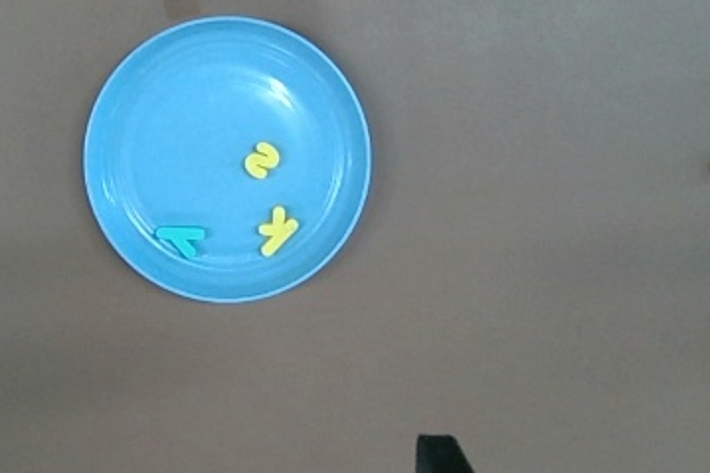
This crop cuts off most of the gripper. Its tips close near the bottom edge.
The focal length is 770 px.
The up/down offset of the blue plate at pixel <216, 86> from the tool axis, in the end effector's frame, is 0.08 meters up.
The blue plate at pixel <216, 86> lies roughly 0.39 meters from the fingertips.
